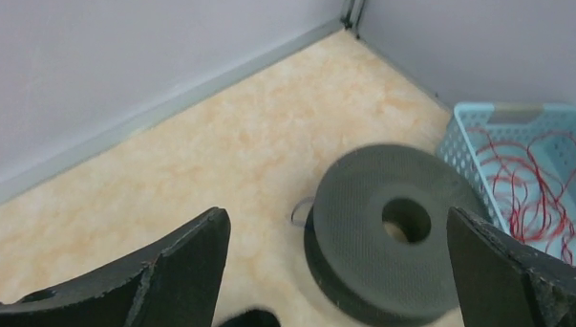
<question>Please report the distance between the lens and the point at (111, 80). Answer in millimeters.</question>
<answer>501 mm.</answer>
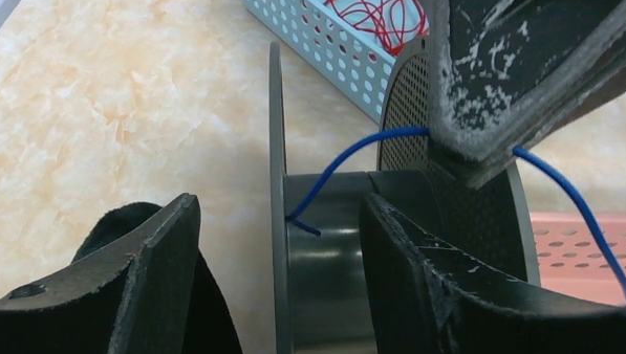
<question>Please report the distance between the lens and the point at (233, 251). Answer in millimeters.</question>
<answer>320 mm.</answer>
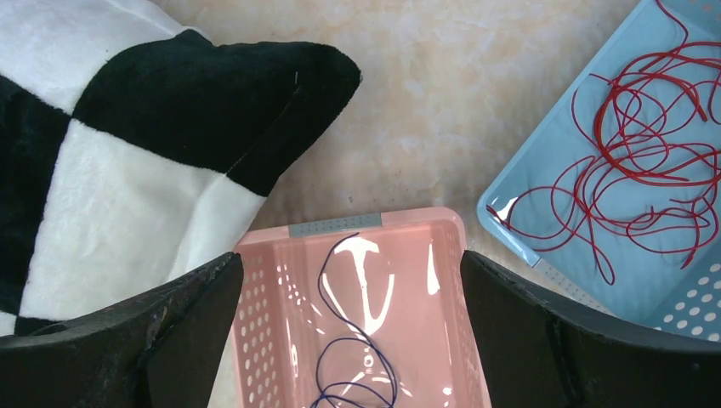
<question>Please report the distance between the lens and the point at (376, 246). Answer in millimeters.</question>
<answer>383 mm.</answer>
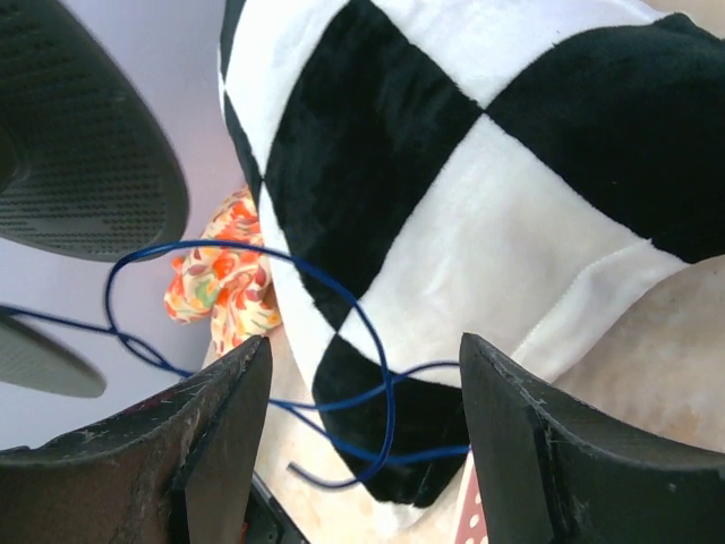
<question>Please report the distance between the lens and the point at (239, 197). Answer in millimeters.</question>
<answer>696 mm.</answer>
